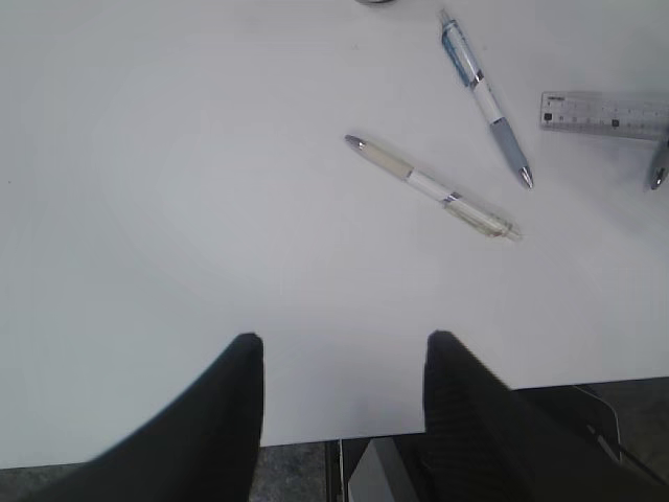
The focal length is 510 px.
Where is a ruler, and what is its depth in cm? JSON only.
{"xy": [604, 114], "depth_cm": 39.2}
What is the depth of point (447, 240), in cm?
37.8
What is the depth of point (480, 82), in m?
0.382
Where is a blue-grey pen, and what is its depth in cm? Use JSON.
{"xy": [454, 42], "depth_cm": 38.2}
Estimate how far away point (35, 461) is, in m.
0.349
